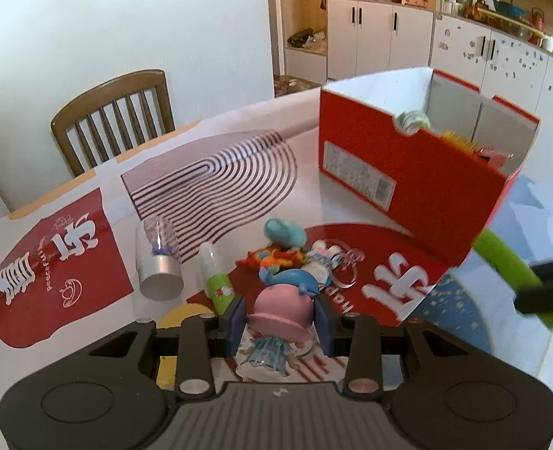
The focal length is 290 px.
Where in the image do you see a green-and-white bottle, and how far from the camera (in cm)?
(217,280), 22.8 cm

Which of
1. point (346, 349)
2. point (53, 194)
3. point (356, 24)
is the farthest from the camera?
point (356, 24)

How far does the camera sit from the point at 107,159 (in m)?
0.941

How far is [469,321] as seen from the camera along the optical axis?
0.200 meters

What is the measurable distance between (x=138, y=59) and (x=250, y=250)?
986mm

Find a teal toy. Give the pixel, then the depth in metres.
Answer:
(284, 232), 0.245 metres

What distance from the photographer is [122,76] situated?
0.821 m

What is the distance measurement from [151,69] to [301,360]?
1.103m

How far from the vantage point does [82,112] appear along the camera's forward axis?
0.768 meters

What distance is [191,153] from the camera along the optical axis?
0.395 meters

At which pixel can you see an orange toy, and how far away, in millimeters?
(273, 259), 232 millimeters

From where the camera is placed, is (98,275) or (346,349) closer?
(346,349)

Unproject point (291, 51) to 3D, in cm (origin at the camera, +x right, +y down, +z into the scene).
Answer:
(14.9, -182.9, 264.3)

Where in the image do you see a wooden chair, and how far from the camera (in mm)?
[115,115], 901 mm

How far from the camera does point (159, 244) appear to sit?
0.233m

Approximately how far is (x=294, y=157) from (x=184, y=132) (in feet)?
0.695

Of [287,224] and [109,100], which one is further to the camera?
[109,100]

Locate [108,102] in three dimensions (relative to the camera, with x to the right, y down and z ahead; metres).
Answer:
(-0.602, -0.444, 0.840)

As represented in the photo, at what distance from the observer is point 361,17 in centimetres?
180.0

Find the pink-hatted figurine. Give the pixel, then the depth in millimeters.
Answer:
(283,323), 134 millimeters

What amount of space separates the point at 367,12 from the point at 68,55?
6.851ft

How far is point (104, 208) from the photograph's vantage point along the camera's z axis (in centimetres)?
30.3

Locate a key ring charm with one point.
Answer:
(334, 259)
